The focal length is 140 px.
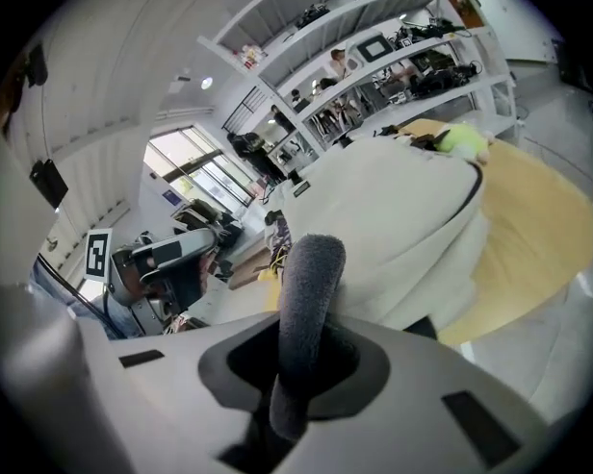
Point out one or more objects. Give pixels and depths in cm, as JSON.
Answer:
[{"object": "grey cloth", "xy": [309, 270], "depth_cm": 7.2}]

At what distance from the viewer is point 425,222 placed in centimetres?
9.4

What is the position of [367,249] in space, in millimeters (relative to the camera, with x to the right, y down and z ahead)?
(66, 11, 127)

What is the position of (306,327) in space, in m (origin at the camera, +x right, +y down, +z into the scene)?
(0.005, 0.047, 0.068)

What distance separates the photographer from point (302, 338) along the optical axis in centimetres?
6.9

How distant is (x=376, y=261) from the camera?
0.11 m

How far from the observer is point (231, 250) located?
118.46 inches

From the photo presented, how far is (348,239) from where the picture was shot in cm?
15.2

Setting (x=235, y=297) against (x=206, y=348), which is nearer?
(x=206, y=348)

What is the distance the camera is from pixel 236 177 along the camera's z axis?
5.48 meters

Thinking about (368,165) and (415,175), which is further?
(368,165)

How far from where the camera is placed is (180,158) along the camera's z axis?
3.77 metres

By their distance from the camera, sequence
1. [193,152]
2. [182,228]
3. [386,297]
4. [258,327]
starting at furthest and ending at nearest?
[193,152]
[182,228]
[386,297]
[258,327]

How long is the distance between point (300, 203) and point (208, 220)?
3520 mm

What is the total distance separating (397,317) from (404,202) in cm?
10.5

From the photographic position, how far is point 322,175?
0.28 metres

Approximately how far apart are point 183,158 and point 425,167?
6035 mm

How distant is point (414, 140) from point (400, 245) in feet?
0.78
